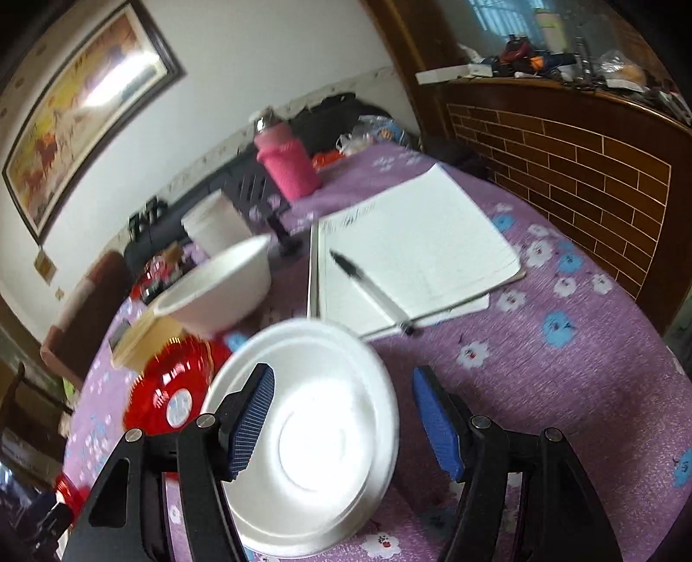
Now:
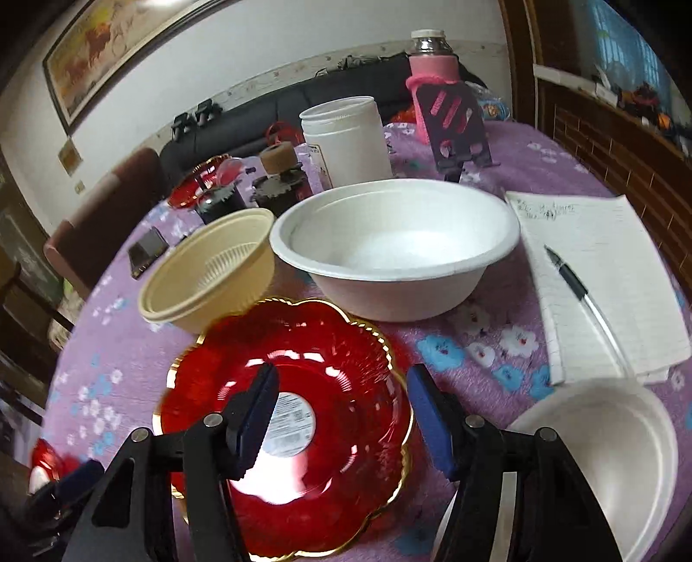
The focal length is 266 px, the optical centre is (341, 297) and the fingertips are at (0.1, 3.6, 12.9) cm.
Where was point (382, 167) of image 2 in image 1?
[242, 237]
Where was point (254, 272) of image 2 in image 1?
[164, 326]
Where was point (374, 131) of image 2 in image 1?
[226, 216]
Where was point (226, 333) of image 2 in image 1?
[153, 367]
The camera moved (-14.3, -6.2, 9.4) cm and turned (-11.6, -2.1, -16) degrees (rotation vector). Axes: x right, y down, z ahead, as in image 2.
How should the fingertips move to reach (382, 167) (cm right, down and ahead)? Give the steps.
Same point in image 1: (242, 237)
Lens distortion: too large to triangulate
Depth by eye ≈ 26.0 cm
Right of the camera ≈ 4.4 cm
Down from the camera ≈ -14.1 cm
Offset = (right, down, depth) - fingertips = (4.4, -14.1, 26.0) - (0.1, 3.6, 12.9) = (4.3, -17.7, 13.1) cm
Between the fingers? no
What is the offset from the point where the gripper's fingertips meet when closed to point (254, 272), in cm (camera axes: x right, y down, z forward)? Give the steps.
Same point in image 1: (164, 326)
Lens distortion: too large to triangulate
Depth by eye ≈ 18.6 cm
Right of the camera ≈ -6.4 cm
Down from the camera ≈ -1.9 cm
Offset = (right, down, depth) - fingertips = (-6.4, -1.9, 18.6) - (0.1, 3.6, 12.9) = (-6.5, -5.5, 5.7) cm
Between the fingers? no
